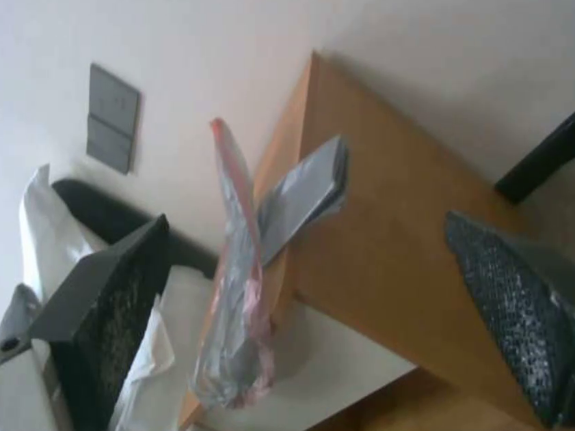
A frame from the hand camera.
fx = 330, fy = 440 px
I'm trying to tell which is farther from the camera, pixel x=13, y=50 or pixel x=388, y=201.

pixel x=13, y=50

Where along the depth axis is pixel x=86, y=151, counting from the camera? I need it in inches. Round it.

27 inches

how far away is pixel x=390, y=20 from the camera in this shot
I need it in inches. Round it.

19 inches

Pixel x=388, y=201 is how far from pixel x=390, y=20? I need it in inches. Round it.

8 inches

